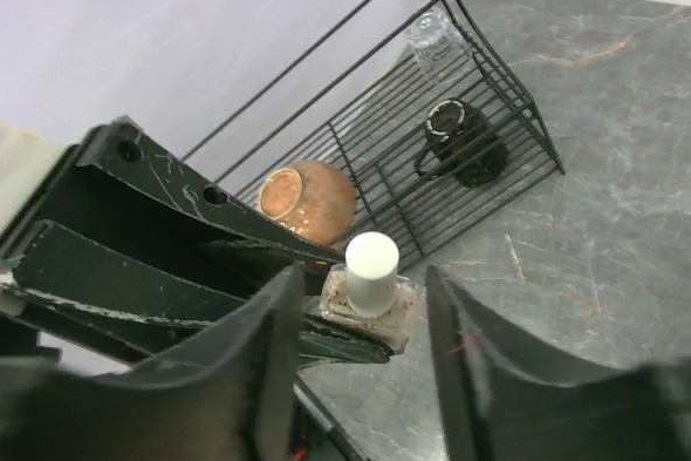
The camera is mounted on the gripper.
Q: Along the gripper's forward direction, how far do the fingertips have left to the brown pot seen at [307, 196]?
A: Approx. 269 mm.
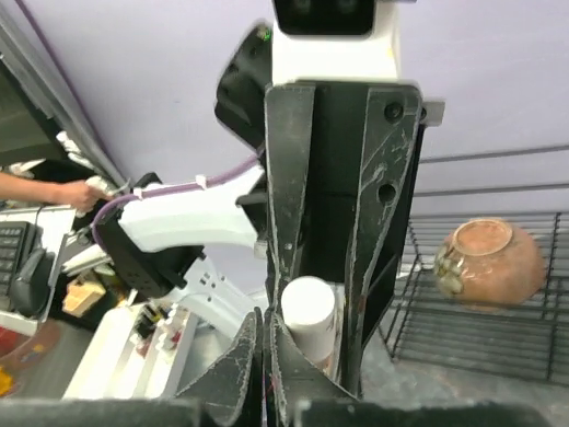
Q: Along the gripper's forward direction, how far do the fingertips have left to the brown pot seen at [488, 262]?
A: Approx. 242 mm.
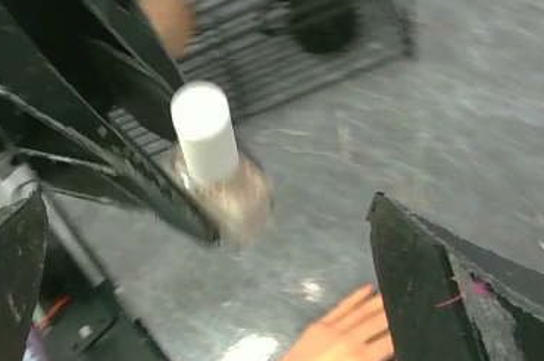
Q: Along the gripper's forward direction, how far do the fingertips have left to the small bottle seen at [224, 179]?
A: Approx. 22 mm.
